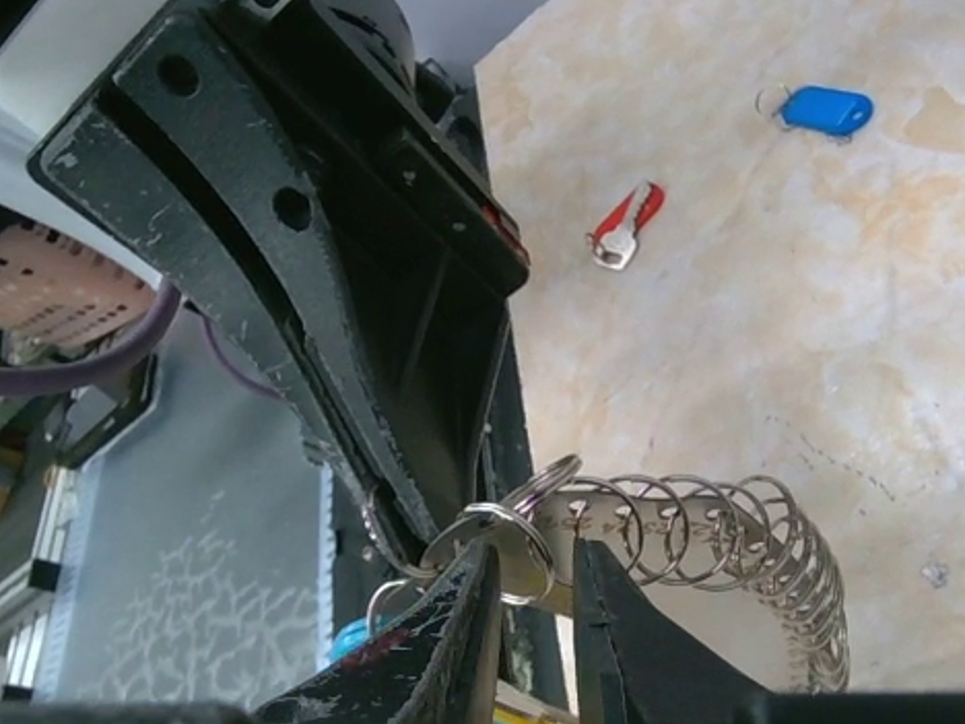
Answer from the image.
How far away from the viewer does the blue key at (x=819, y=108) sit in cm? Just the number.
38.8

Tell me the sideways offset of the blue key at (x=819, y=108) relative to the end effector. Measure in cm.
right: 13.0

